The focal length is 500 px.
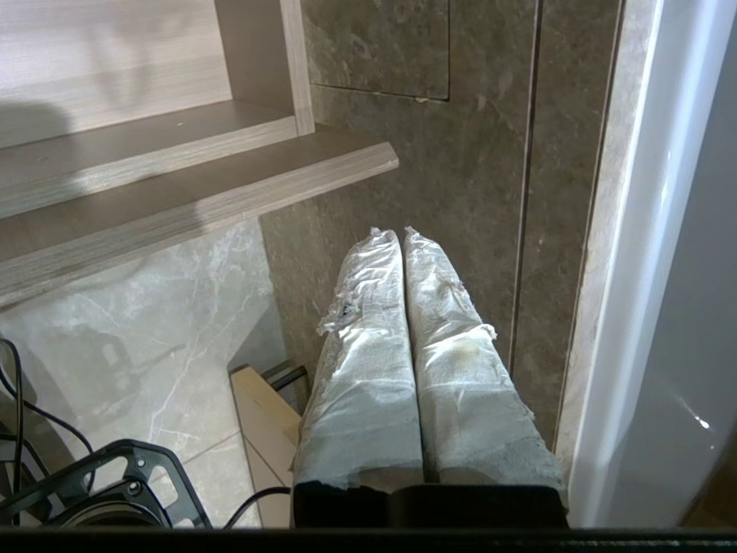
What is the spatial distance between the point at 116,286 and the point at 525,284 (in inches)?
23.77

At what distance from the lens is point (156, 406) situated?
33.57 inches

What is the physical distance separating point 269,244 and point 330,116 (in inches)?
13.55

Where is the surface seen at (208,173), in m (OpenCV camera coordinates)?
(-0.118, -0.076, 0.358)

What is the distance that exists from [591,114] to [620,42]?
46 mm

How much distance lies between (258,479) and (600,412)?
0.755 meters

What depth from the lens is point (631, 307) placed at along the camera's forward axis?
425 mm

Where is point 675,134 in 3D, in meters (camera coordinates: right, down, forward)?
(0.218, -0.101, 0.354)

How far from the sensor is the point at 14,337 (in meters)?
0.667

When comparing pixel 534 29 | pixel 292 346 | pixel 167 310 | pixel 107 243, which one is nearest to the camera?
pixel 107 243

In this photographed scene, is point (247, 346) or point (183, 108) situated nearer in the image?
point (183, 108)

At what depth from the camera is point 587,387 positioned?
472 millimetres

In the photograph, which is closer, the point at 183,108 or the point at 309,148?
the point at 309,148

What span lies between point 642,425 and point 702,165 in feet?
1.048

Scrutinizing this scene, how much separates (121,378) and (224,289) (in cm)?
22.0

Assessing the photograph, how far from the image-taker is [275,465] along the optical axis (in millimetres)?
890

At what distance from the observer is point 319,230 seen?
70.9 cm

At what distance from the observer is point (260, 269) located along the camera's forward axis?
90.0 centimetres

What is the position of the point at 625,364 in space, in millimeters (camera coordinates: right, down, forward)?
(235, 81, 455)

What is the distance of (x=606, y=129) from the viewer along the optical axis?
1.106 ft

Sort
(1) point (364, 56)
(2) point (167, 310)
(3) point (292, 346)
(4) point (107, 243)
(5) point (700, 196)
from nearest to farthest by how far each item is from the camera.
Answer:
(4) point (107, 243), (5) point (700, 196), (1) point (364, 56), (2) point (167, 310), (3) point (292, 346)

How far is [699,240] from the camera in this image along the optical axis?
0.467 m

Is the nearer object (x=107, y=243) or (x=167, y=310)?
(x=107, y=243)
